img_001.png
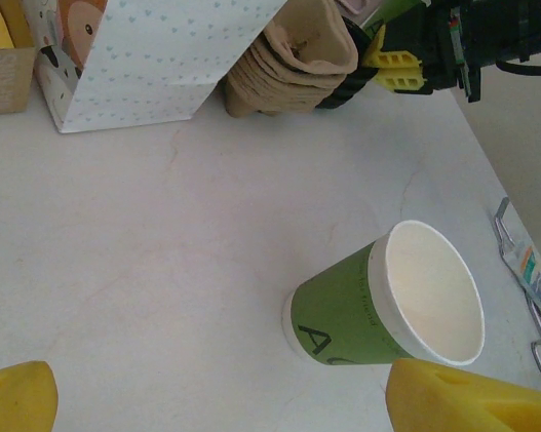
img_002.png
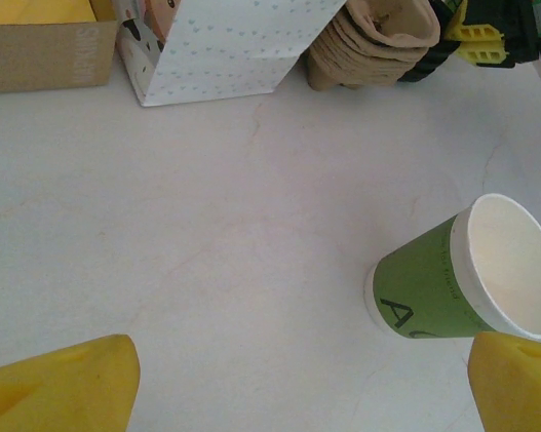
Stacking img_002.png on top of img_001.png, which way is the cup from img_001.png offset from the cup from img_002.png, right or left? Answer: left
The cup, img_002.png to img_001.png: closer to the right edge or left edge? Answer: left edge
